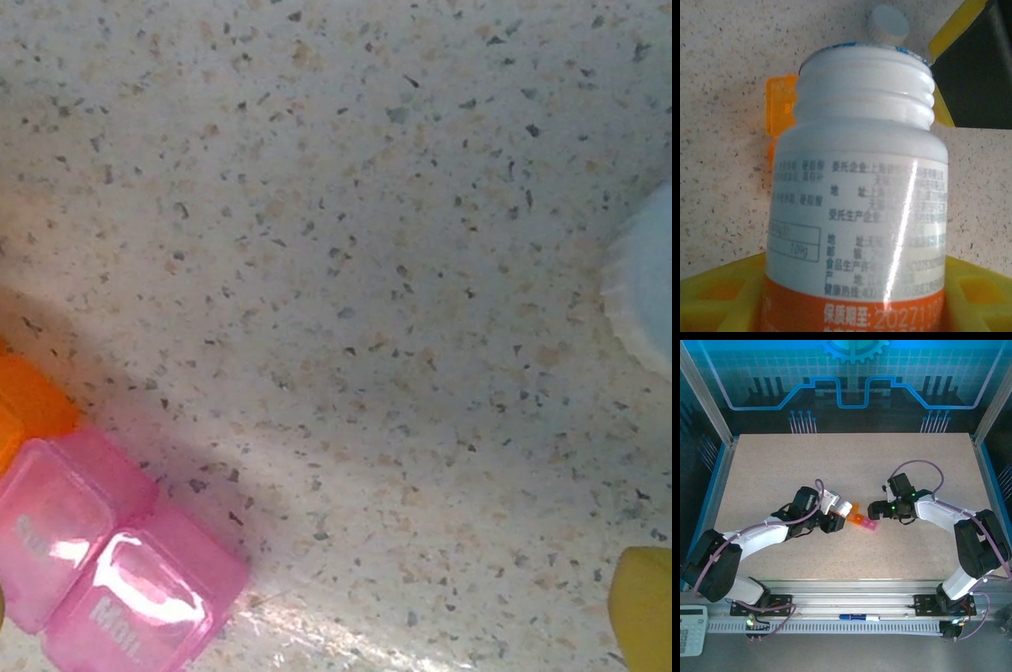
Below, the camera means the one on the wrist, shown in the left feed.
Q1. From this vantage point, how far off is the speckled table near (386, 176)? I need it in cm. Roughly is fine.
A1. ~13 cm

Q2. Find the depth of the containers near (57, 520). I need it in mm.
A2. ~127 mm

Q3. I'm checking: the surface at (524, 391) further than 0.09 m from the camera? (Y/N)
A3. Y

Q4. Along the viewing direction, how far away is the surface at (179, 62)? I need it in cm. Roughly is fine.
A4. ~14 cm

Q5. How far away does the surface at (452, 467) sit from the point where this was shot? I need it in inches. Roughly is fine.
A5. ~5 in

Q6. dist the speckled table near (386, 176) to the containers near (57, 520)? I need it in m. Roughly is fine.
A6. ~0.10 m

